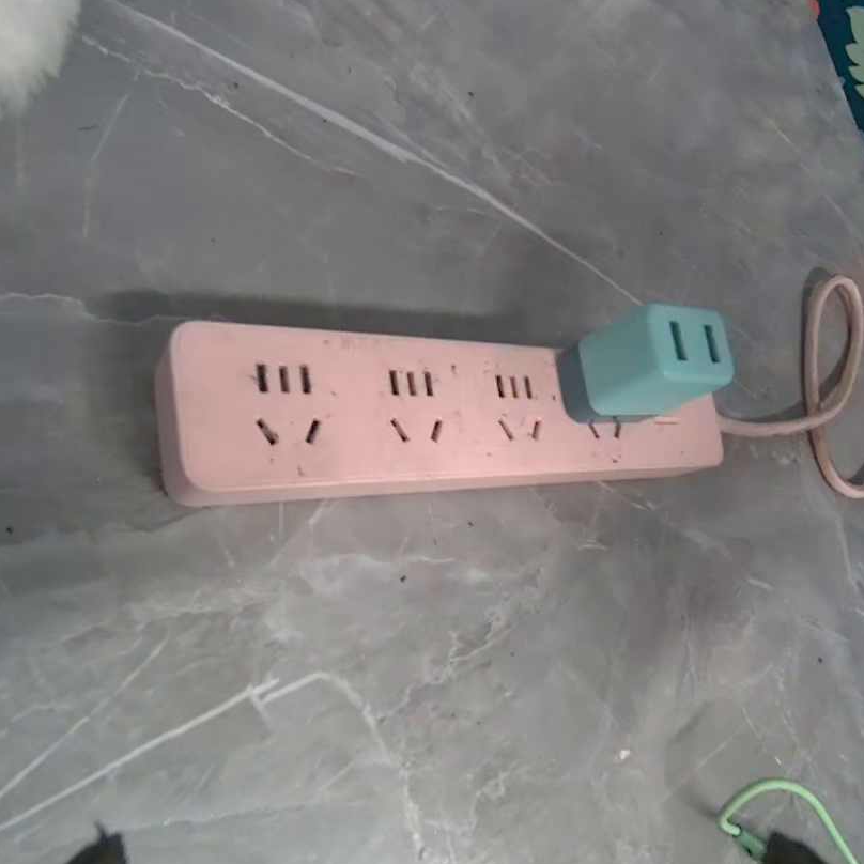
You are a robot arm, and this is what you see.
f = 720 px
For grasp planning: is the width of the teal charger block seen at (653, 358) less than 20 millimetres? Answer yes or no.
no

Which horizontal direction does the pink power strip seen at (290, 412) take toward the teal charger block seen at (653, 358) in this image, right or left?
right

